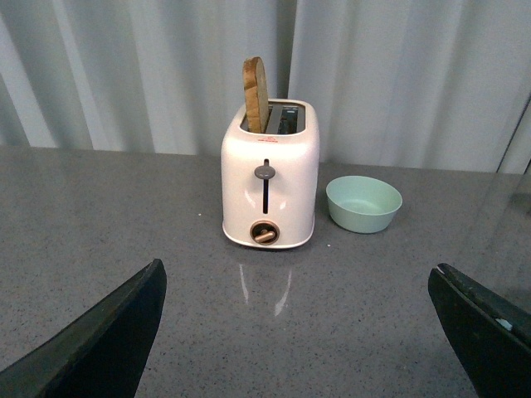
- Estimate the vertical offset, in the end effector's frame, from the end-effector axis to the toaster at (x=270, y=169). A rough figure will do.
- Down 3 in.
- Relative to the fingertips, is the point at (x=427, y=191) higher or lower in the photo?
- Higher.
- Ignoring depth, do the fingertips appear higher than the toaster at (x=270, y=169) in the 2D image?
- No.
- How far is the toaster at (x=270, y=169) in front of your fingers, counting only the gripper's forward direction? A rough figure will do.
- ~11 in.
